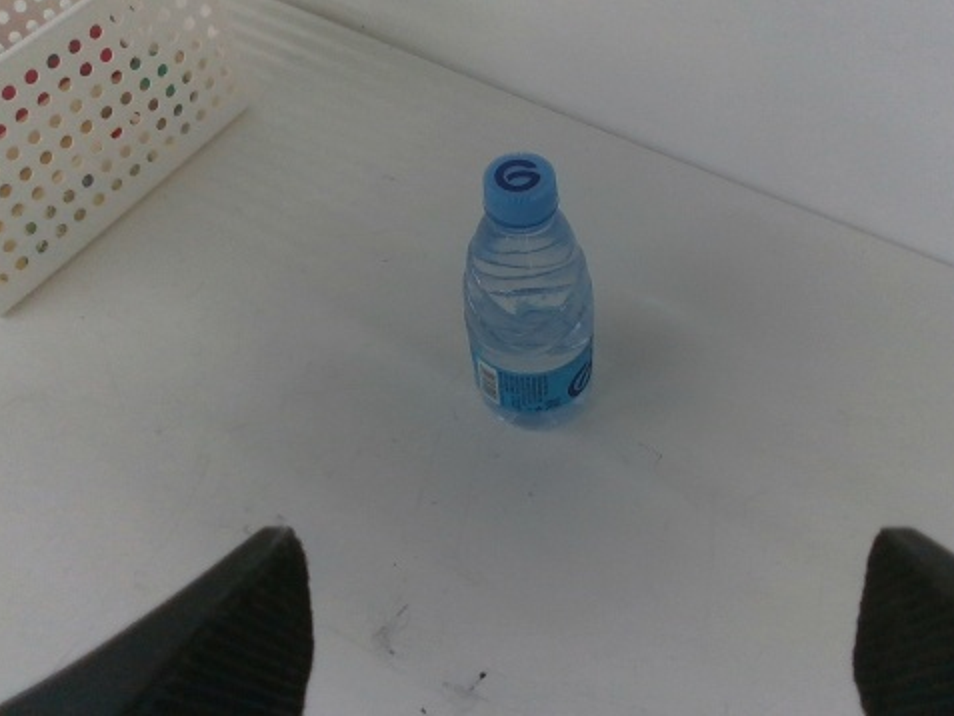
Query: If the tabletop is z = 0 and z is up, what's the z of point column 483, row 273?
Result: 111 mm.
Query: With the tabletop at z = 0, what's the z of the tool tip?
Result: 309 mm.
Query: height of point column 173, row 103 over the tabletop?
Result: 44 mm.
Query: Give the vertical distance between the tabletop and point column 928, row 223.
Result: 18 mm.
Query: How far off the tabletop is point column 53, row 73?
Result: 110 mm.
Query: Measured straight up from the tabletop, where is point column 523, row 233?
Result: 143 mm.
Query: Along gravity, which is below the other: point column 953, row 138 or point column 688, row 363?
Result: Point column 688, row 363.
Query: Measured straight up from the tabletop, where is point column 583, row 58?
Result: 42 mm.
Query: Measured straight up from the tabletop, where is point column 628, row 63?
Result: 51 mm.
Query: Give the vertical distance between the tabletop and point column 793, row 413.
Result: 0 mm.
